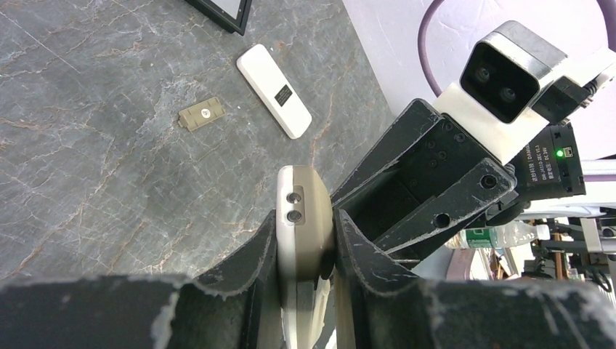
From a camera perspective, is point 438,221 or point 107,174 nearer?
point 438,221

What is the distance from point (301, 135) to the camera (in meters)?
0.48

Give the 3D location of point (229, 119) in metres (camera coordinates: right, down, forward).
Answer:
(-0.103, -0.069, 0.388)

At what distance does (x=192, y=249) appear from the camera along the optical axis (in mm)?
326

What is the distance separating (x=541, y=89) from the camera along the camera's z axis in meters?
0.16

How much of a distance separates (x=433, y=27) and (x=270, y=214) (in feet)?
2.11

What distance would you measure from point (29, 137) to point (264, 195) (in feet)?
0.78

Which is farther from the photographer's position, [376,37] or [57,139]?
[376,37]

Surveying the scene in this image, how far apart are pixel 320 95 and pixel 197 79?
8.94 inches

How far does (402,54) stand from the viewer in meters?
0.68

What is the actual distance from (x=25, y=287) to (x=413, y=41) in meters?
0.73

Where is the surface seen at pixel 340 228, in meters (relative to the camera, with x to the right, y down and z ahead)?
(0.010, 0.019, 0.113)

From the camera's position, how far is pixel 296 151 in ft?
1.53

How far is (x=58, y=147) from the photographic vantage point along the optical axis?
0.26 metres

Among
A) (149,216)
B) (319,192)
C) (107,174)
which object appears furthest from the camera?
(149,216)

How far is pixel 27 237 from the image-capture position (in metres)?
0.23

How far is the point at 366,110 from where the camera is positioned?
2.115 ft

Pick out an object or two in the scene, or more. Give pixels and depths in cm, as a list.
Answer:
- white remote (274, 89): 43.2 cm
- tan battery cover (200, 114): 35.7 cm
